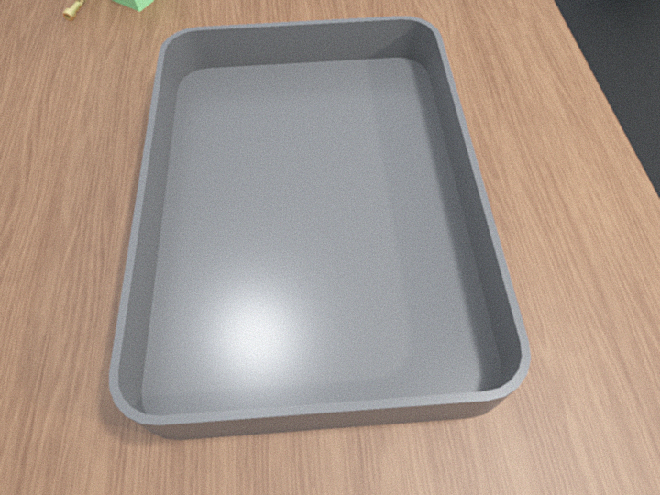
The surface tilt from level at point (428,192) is 0 degrees.
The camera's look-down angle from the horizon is 59 degrees.
